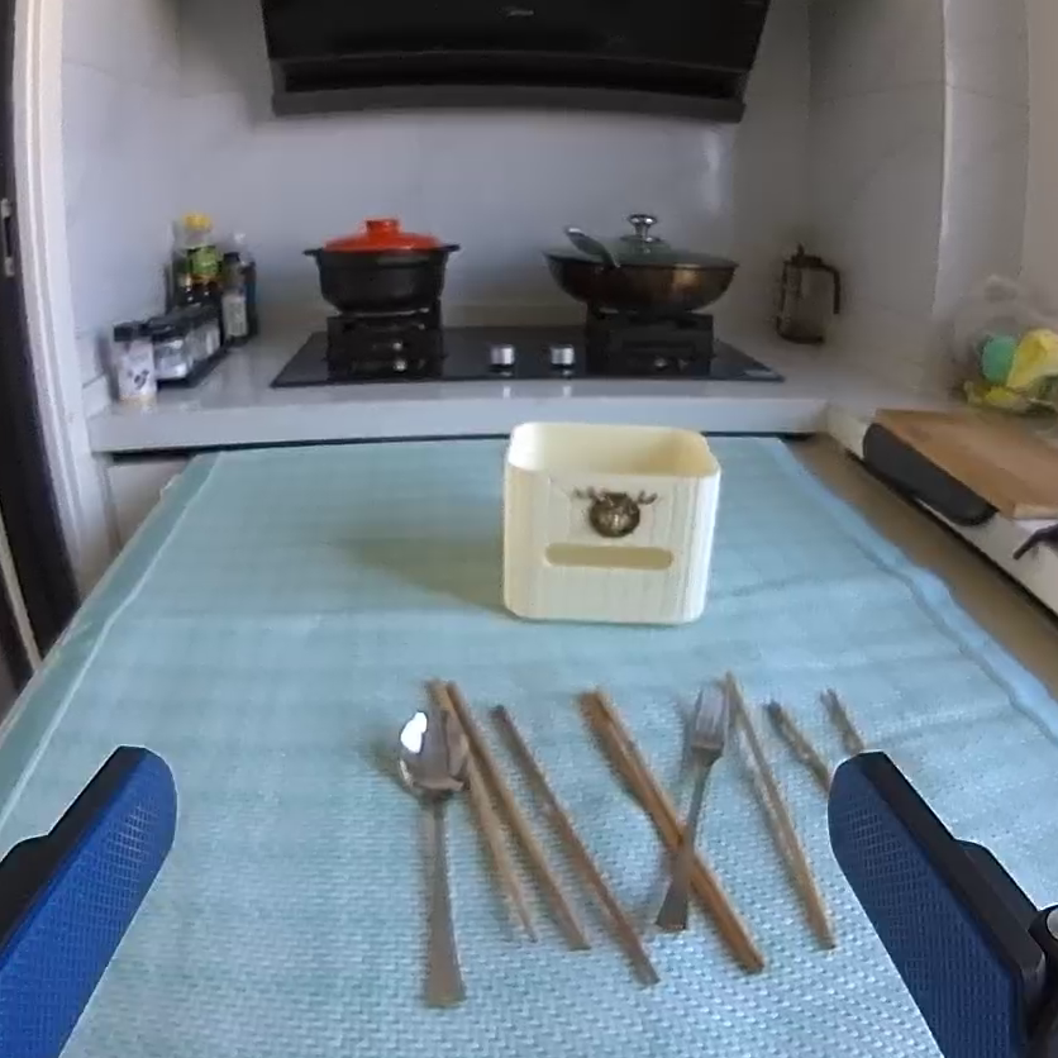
Query: What's the cream utensil holder at (x=605, y=510)'s width in inches? Tell me briefly.
Result: 6.0 inches wide.
Query: Depth of the cream utensil holder at (x=605, y=510) from the viewer in inches? Answer in a sentence.
Result: It's 22.0 inches away.
Query: Measure how far the cream utensil holder at (x=605, y=510) and the spoon at (x=429, y=744) are from each other. [inches] Tell me briefly.
Result: Roughly 8.4 inches.
